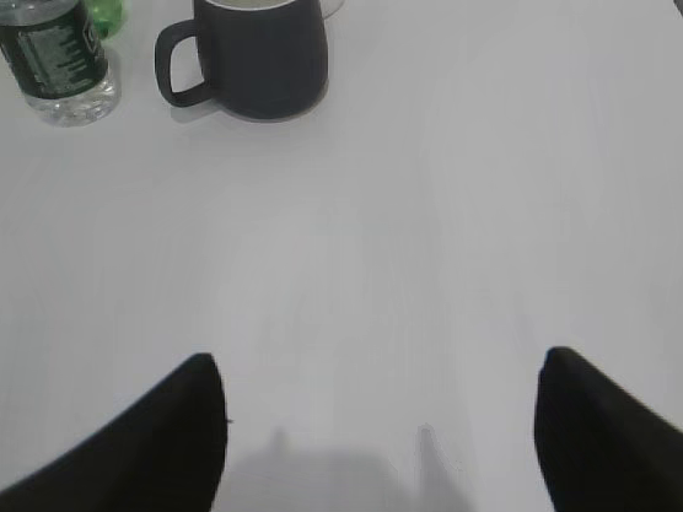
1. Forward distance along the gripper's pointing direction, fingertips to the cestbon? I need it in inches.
11.9
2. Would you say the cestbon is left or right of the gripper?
left
